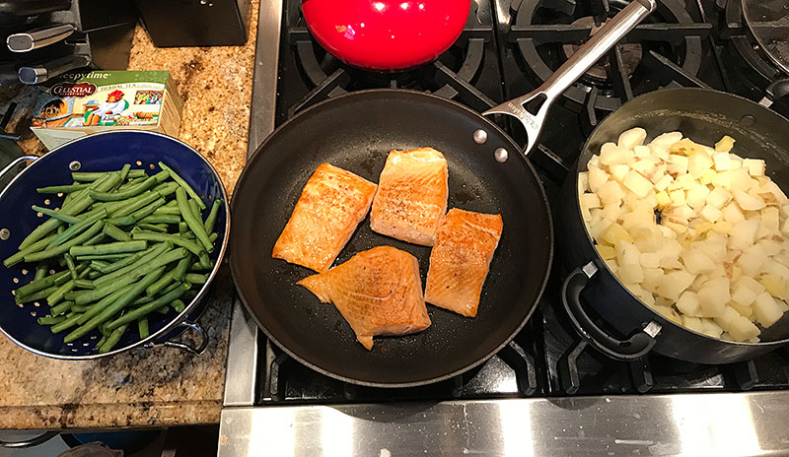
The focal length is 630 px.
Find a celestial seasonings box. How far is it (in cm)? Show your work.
Pixel: (105, 105)
Edges: (34, 111), (179, 97)
Size in pixels = √((179 - 34)² + (111 - 97)²) = 146 px
Physical size ≈ 15.3 cm
Depth = focal length × physical size / size in pixels = 630 × 15.3 / 146 = 66.0 cm
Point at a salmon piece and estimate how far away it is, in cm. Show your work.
Pixel: (375, 293)
Edges: (299, 281), (426, 308)
Size in pixels = √((426 - 299)² + (308 - 281)²) = 130 px
Physical size ≈ 12.9 cm
Depth = focal length × physical size / size in pixels = 630 × 12.9 / 130 = 62.5 cm
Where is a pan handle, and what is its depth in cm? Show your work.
Pixel: (595, 331)
Edges: (562, 283), (640, 358)
Size in pixels = √((640 - 562)² + (358 - 283)²) = 108 px
Physical size ≈ 9.3 cm
Depth = focal length × physical size / size in pixels = 630 × 9.3 / 108 = 54.2 cm
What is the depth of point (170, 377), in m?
0.590
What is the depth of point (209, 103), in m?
0.720
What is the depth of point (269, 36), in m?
0.752
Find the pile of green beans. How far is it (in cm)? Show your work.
Pixel: (117, 253)
Edges: (17, 302), (218, 200)
Size in pixels = √((218 - 17)² + (302 - 200)²) = 225 px
Physical size ≈ 20.6 cm
Depth = focal length × physical size / size in pixels = 630 × 20.6 / 225 = 57.7 cm
